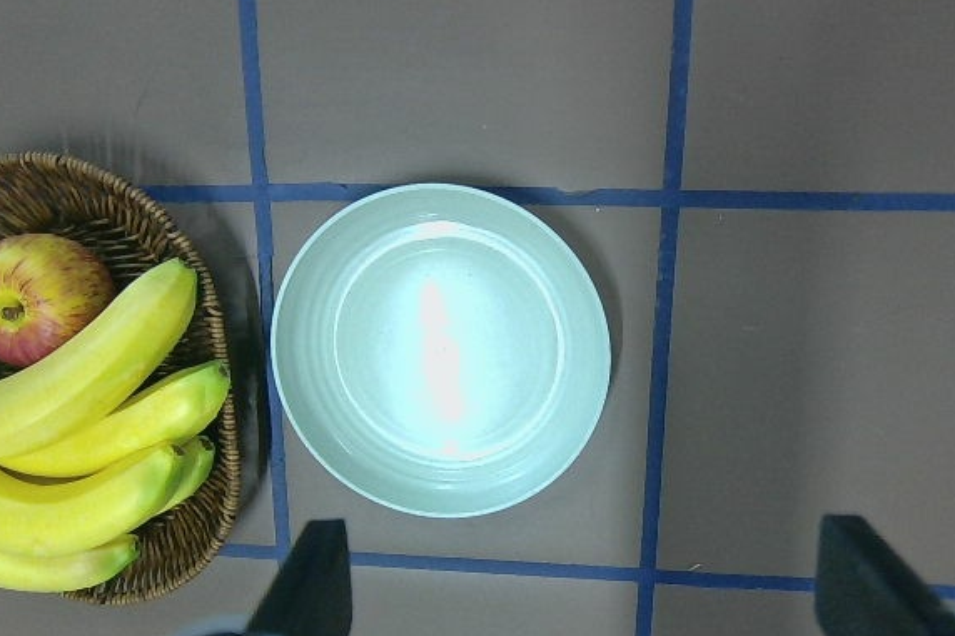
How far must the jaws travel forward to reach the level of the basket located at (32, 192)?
~0.304 meters
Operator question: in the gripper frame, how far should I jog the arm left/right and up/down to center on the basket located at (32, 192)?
left by 0.304 meters; up by 0.065 meters
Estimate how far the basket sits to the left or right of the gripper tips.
left by 0.304 meters
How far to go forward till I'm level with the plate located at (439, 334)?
~0.306 meters
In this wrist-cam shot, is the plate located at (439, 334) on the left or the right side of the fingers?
left
